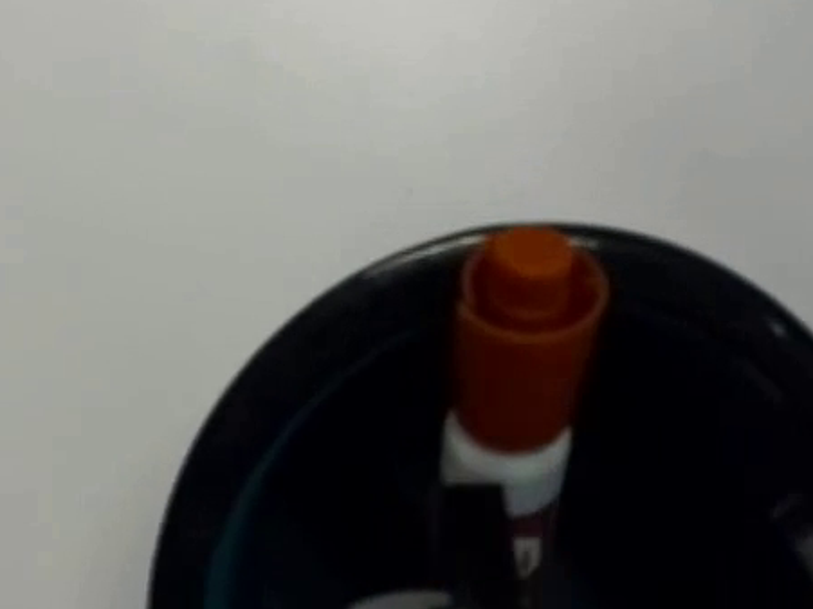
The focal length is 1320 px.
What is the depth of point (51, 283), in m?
0.256
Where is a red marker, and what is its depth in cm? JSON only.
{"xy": [534, 292], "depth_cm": 15.2}
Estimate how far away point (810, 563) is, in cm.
14.4
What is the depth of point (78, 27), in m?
0.255
